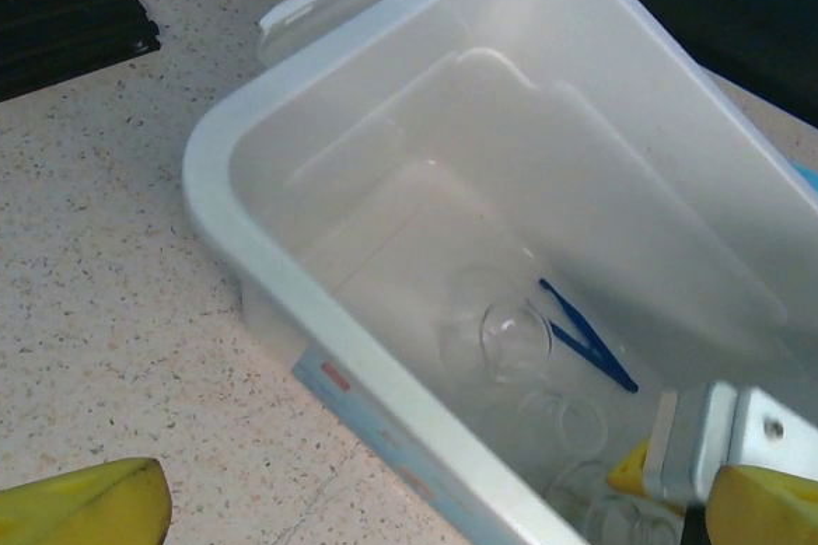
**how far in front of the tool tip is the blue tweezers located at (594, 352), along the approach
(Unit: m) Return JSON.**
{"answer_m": 0.272}

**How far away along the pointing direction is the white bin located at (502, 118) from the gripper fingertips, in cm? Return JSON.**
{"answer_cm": 29.0}

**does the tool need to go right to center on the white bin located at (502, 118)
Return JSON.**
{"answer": true}

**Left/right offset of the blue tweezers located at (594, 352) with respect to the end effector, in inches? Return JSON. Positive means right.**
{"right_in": 4.6}

